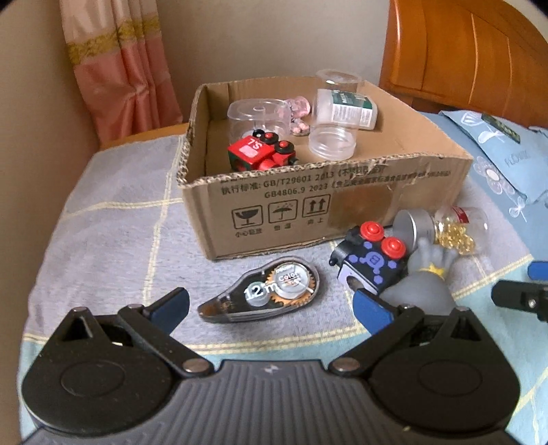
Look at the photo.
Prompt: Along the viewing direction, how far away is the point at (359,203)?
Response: ~0.183 meters.

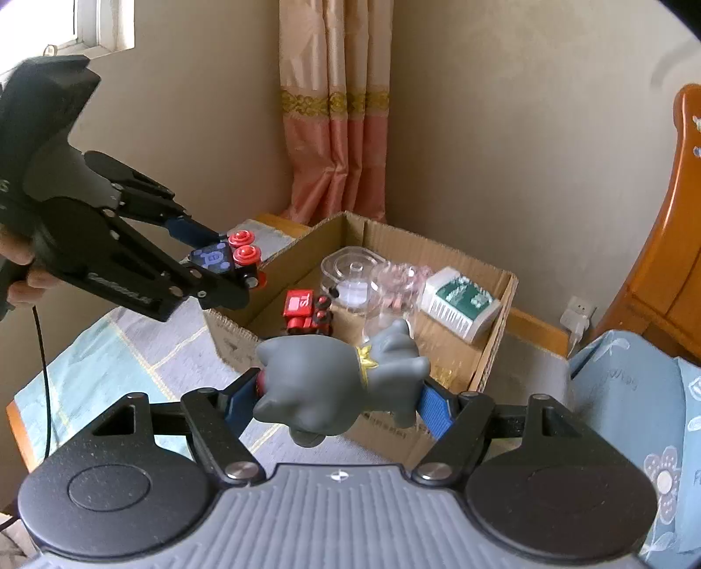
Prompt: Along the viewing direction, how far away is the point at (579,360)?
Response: ~0.621 meters.

